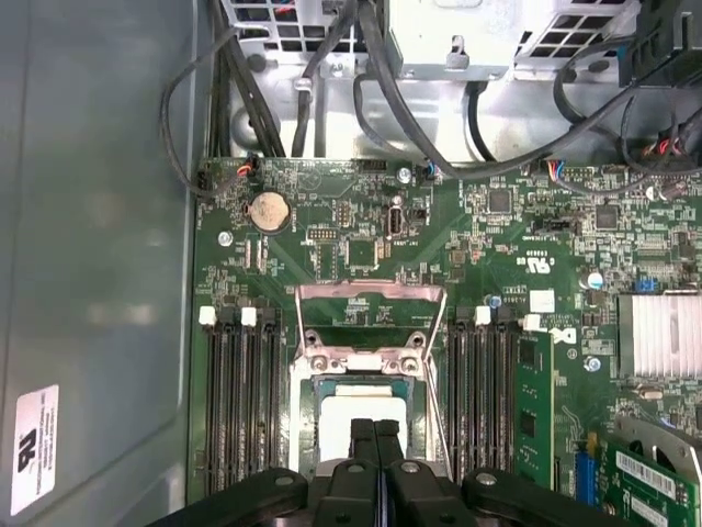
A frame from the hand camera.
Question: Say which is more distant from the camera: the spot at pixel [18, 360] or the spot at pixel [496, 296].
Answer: spot at pixel [496, 296]

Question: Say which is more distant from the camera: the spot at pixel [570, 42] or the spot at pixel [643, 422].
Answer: spot at pixel [570, 42]

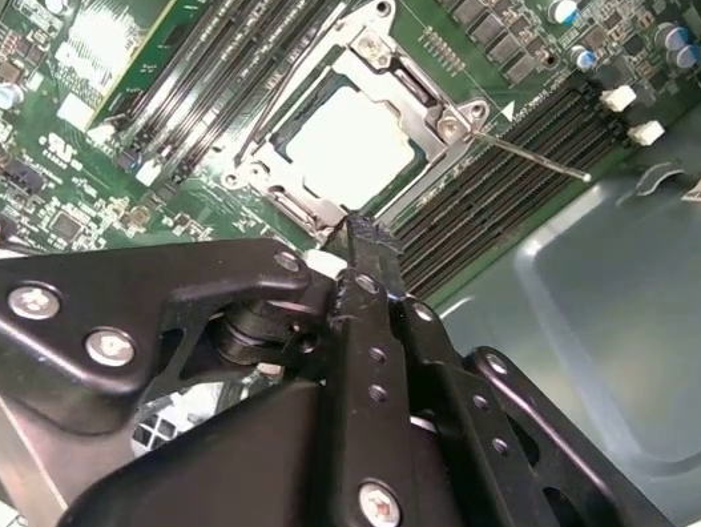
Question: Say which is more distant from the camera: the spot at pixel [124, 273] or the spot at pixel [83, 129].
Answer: spot at pixel [83, 129]

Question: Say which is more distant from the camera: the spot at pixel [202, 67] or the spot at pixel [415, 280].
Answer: spot at pixel [415, 280]

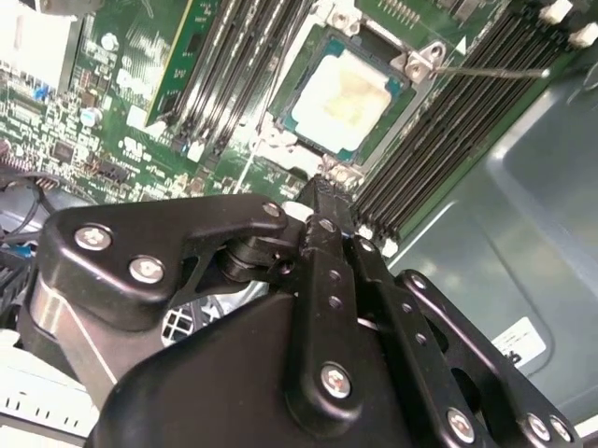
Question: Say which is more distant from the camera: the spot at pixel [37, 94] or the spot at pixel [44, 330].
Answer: spot at pixel [37, 94]

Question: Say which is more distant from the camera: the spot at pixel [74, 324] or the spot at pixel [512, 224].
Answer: spot at pixel [512, 224]

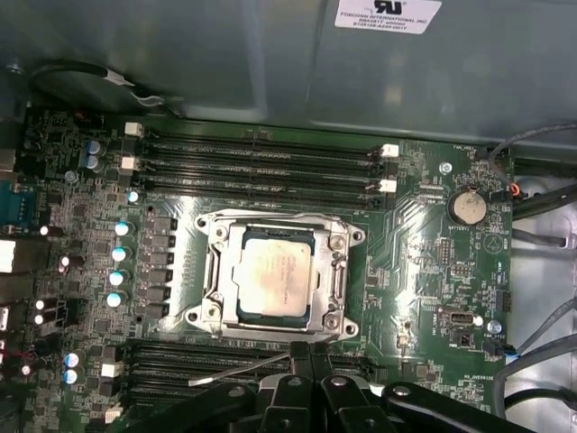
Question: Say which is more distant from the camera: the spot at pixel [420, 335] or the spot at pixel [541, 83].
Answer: spot at pixel [420, 335]

